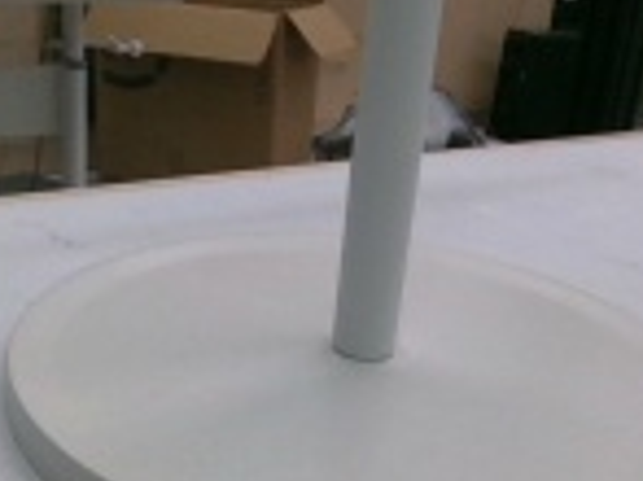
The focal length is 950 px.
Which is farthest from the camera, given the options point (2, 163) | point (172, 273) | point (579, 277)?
point (2, 163)

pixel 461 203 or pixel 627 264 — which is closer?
pixel 627 264

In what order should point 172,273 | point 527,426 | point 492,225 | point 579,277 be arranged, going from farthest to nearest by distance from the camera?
point 492,225
point 579,277
point 172,273
point 527,426

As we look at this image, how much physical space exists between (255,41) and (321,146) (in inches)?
21.46

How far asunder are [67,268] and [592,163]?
0.360 metres

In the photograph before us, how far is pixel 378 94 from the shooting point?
0.259 m

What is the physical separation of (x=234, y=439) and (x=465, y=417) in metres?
0.065

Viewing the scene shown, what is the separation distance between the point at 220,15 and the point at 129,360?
2111 millimetres

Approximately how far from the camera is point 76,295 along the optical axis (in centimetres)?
30.9

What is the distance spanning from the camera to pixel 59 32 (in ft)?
6.964

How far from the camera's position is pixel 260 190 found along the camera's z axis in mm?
486

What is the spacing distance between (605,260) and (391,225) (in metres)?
0.192

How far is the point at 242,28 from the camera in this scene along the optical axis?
7.555ft

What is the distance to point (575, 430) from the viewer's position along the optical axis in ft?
0.845

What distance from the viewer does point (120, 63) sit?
2.470 metres

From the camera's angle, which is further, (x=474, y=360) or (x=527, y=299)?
(x=527, y=299)

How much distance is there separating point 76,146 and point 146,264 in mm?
1790

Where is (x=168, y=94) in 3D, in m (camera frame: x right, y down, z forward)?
(-0.398, -0.371, 2.461)

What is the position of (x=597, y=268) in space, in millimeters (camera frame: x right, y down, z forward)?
(115, 13, 415)

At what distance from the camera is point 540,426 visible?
25.7 cm

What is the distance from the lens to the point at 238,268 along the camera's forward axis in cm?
34.4

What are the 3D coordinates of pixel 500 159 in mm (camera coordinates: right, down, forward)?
(106, -47, 590)

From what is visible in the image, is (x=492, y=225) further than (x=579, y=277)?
Yes
